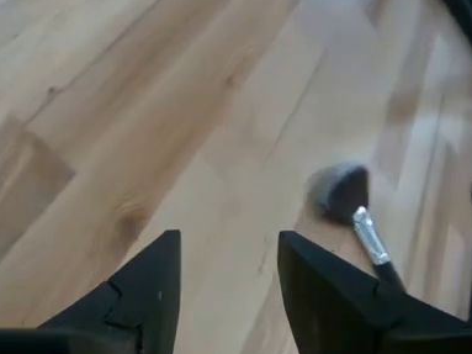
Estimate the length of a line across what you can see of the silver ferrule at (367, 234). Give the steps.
Actual span ~ 4.9 cm
Endpoints: (356, 210), (382, 263)
Span in the image = sqrt((382 - 356)**2 + (263 - 210)**2) = 59 px
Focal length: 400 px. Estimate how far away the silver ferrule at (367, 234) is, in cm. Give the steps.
Distance = focal length * actual span / span in the image = 400 * 4.9 / 59 = 33.2 cm
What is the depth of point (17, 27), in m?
0.197
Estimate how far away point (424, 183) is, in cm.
40.0
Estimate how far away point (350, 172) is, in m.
0.329
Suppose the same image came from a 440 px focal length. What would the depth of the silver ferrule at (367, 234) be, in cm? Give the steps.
Distance = focal length * actual span / span in the image = 440 * 4.9 / 59 = 36.5 cm
